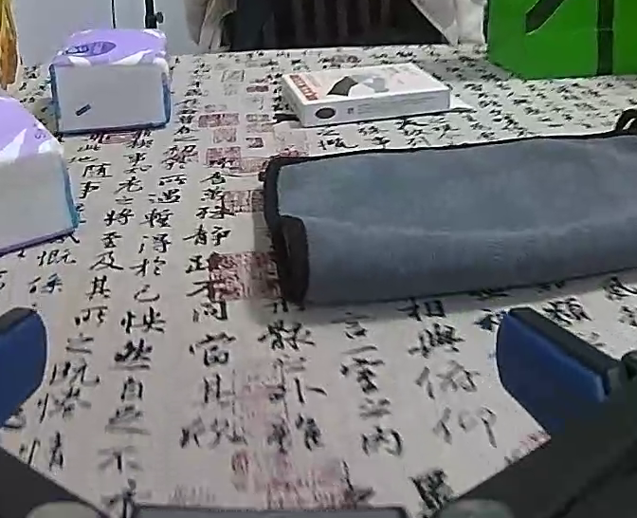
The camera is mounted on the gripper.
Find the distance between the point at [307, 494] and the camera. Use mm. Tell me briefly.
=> The point at [307, 494] has a depth from the camera of 243mm.
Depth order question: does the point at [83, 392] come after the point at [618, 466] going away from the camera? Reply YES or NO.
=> YES
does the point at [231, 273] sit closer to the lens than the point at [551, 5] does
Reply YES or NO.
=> YES
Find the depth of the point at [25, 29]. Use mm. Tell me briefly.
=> The distance from the camera to the point at [25, 29] is 1346mm.
